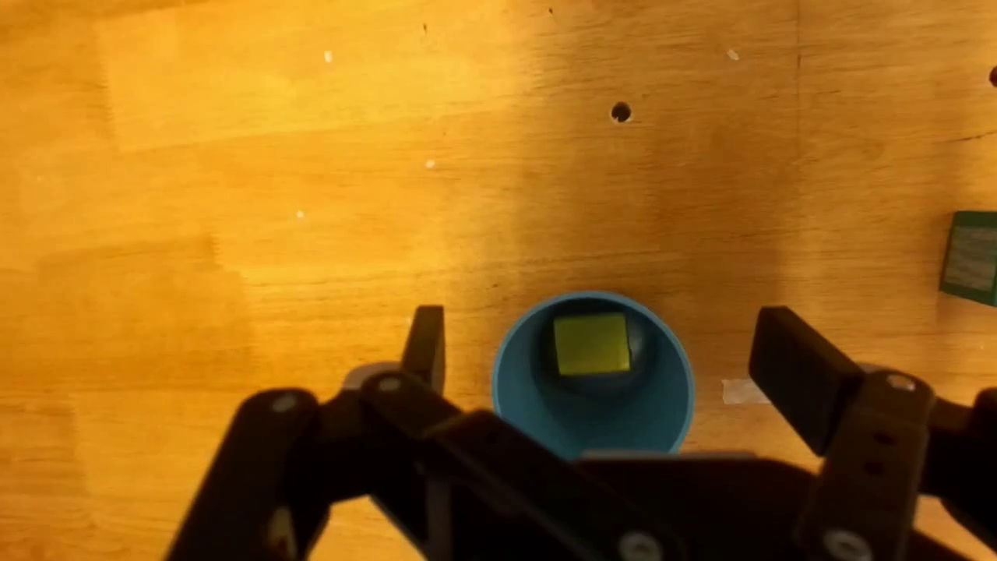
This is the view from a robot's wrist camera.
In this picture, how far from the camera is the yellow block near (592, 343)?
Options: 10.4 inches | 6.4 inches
10.4 inches
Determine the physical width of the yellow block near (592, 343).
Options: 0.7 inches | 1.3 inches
1.3 inches
